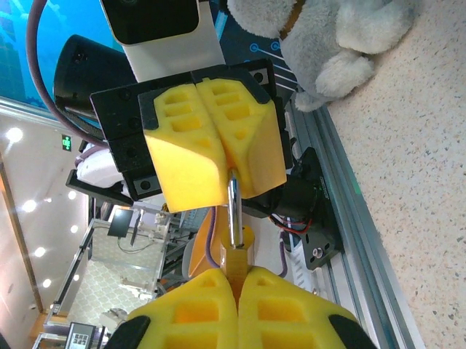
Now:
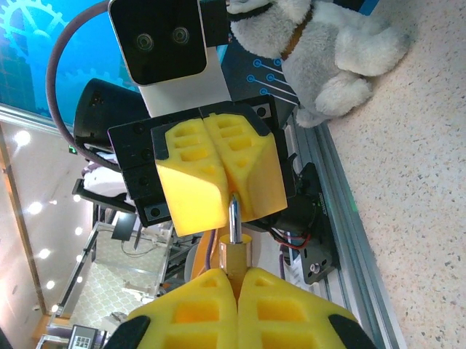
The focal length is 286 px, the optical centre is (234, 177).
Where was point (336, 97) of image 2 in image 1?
[337, 77]
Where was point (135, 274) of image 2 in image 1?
[132, 271]
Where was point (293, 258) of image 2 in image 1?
[294, 244]
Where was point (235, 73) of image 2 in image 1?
[231, 58]
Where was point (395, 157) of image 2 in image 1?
[400, 134]
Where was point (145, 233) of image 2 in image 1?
[141, 229]
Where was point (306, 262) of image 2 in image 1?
[308, 247]
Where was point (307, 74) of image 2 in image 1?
[307, 53]
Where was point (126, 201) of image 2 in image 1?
[122, 191]
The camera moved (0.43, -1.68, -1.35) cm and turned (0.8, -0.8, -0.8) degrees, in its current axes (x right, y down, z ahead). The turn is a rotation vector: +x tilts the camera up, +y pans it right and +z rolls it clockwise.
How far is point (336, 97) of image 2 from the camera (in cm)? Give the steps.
In image 1: (337, 77)
Lens distortion: small
Corrected for the turn = (337, 77) rotated by (-0.8, 0.8, 0.8) degrees = (342, 82)
Disparity in y = 82 - 97 = -15 px
Pixels from centre = 82 - 177 = -95 px
Depth = (focal length * move down - pixels from centre * move ahead) / disparity = (286 * (-1.68) - (-95) * (-1.35)) / (-15) = (-480.48 - 128.25) / (-15) = -608.73 / (-15) = 40.6 cm
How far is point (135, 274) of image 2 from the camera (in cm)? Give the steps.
In image 1: (132, 271)
Lens distortion: small
Corrected for the turn = (132, 271) rotated by (-0.8, 0.8, 0.8) degrees = (135, 274)
Disparity in x = 135 - 135 = 0 px, too small to triangulate
Estimated depth ~ 340.9 cm
